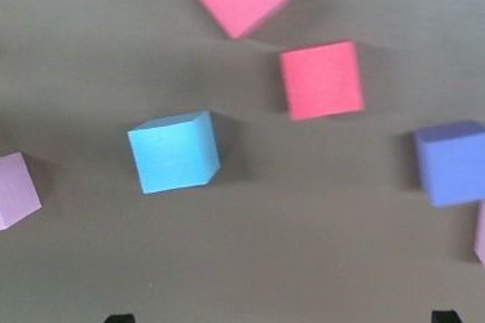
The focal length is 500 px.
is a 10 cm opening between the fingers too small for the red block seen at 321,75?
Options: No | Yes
No
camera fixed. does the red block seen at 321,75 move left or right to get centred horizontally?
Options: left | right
left
